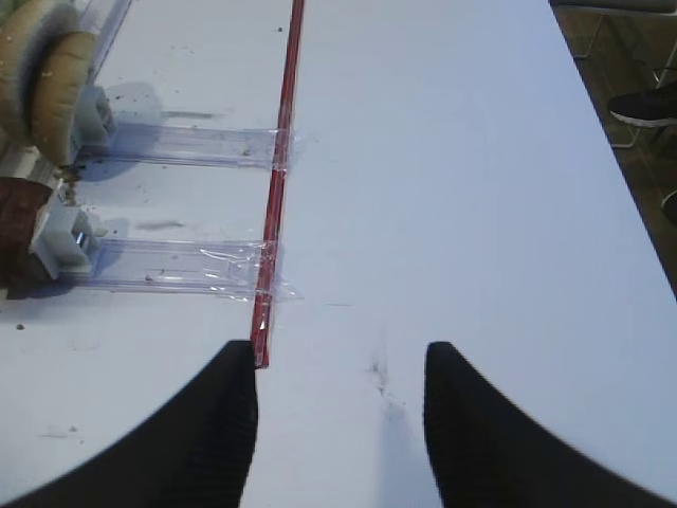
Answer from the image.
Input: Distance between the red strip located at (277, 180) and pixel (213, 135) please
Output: It's about 68 millimetres.
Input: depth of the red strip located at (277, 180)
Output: Around 381 millimetres.
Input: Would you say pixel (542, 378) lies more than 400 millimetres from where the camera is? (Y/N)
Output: N.
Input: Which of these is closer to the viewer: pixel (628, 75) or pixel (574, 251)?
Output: Pixel (574, 251) is nearer the lens.
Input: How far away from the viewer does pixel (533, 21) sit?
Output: Pixel (533, 21) sits about 531 millimetres away.
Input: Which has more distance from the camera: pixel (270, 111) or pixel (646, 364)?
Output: Pixel (270, 111) is further.
